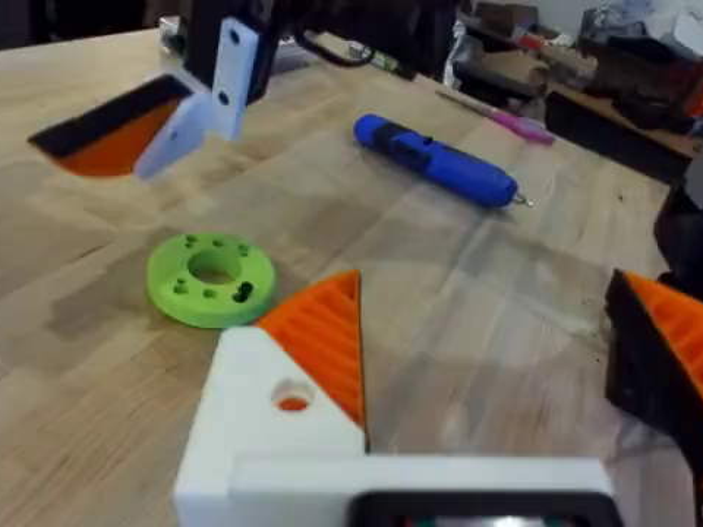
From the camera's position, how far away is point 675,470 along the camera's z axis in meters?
0.38

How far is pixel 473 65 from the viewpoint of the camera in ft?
5.04

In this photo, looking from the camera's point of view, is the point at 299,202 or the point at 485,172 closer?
the point at 299,202

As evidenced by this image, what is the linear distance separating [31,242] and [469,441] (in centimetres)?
33.3

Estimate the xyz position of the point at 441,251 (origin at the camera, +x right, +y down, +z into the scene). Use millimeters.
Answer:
(89, -12, 523)

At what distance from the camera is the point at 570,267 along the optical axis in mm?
566

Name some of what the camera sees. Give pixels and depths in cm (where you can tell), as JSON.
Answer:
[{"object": "holder", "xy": [248, 292], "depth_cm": 37.4}, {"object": "wedge", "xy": [322, 349]}]

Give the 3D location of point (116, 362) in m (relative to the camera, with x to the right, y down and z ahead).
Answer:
(-0.142, 0.060, 0.323)

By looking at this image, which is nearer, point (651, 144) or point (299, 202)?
point (299, 202)

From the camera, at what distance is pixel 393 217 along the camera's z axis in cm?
54.8

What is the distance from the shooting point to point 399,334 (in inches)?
16.20

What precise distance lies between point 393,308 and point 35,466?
0.26 metres

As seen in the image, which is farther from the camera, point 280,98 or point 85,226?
point 280,98

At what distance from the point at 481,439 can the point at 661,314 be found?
0.750 ft

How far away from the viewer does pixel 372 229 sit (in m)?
0.52

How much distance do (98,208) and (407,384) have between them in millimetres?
279

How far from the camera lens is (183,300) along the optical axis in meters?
0.35

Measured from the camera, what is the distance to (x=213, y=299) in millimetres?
358
